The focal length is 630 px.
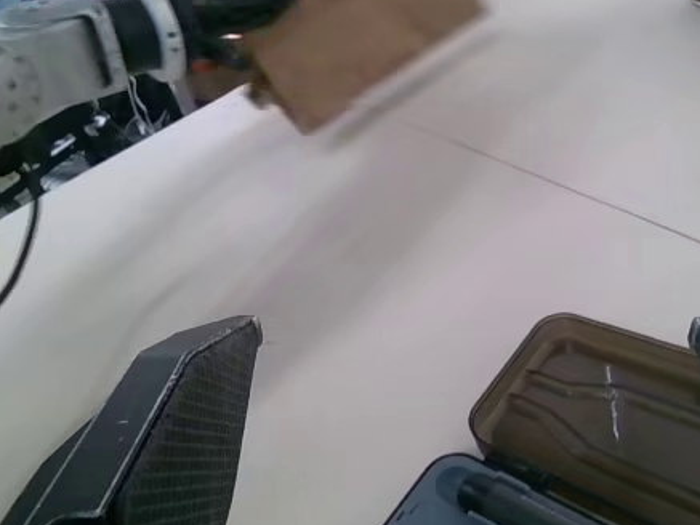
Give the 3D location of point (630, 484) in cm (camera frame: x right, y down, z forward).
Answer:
(10.5, 8.3, 22.6)

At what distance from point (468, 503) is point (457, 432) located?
0.151ft

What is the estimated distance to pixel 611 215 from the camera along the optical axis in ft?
1.163

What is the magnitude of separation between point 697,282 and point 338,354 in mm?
184

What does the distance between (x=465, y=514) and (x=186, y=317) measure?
9.50 inches

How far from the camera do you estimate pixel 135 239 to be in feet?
1.709

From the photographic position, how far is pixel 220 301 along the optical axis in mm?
416

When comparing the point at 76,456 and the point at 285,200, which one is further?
the point at 285,200

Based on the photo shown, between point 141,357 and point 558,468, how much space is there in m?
0.206

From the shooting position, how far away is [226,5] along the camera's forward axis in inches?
16.08

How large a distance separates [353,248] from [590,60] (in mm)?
268

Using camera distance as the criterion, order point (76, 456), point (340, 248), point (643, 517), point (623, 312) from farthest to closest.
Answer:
point (340, 248) → point (623, 312) → point (643, 517) → point (76, 456)

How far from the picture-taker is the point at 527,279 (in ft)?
1.103

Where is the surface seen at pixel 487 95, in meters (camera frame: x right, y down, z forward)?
(0.114, -0.138, 0.523)

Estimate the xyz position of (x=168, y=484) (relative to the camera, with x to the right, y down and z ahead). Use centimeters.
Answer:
(-1.9, 2.4, 6.7)

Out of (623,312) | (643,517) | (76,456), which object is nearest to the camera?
(76,456)

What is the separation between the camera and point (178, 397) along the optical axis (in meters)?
0.071

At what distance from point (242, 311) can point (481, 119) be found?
242 mm

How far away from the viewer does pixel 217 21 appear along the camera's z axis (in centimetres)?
40.8

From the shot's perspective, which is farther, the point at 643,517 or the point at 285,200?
the point at 285,200

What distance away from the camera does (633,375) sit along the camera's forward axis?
0.854ft

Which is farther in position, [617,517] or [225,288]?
[225,288]

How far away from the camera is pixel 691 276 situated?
29.8 cm
